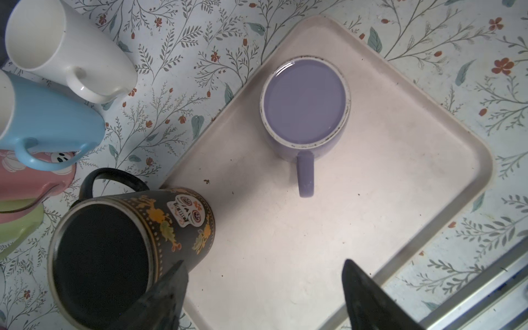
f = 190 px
(1) distance left right from fingers to the blue mug at (46, 123) (inches)? Return JSON. Positive means right.
Solution: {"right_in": -10.0}
(2) Please find the distance between the white mug at (94, 72) and the gripper's fingertips. Give it in inches. Return JSON.
Solution: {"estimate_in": 11.4}
(3) Is the lilac mug at (305, 96) less than 3in away from the gripper tips or not? Return JSON.
Solution: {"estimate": false}
(4) Am I, at my fingertips, closer than 12in to the black mug at (121, 237)? Return JSON.
Solution: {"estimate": true}
